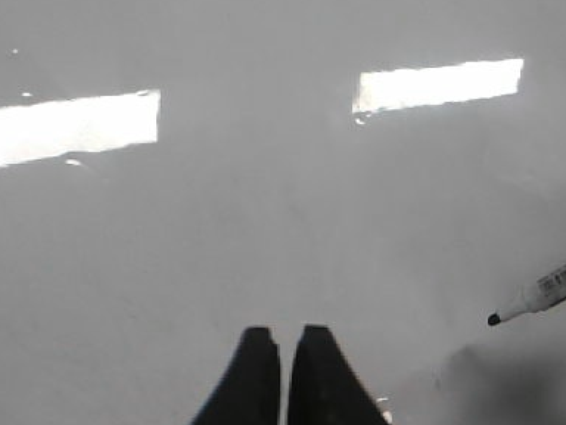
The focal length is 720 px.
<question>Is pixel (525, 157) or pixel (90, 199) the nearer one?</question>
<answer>Pixel (90, 199).</answer>
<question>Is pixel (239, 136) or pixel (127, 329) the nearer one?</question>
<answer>Pixel (127, 329).</answer>
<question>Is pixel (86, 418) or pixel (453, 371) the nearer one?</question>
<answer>Pixel (86, 418).</answer>
